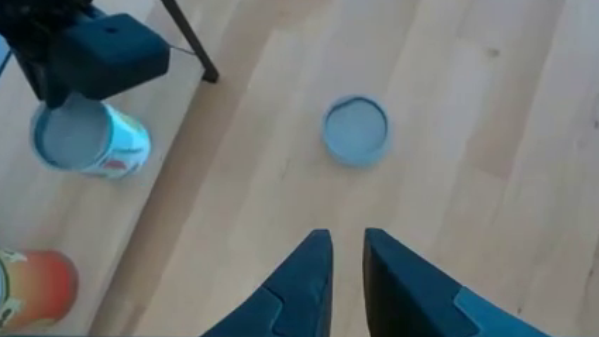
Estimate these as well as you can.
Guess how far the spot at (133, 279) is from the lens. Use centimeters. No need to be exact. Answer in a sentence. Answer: The distance from the camera to the spot at (133, 279) is 46 centimetres.
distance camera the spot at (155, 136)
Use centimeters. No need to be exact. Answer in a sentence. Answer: From where the picture was taken, the spot at (155, 136) is about 44 centimetres away.
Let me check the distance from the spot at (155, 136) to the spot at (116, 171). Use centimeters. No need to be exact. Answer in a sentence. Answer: Measured point to point, the spot at (155, 136) and the spot at (116, 171) are 6 centimetres apart.
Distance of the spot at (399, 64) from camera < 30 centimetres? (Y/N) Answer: N
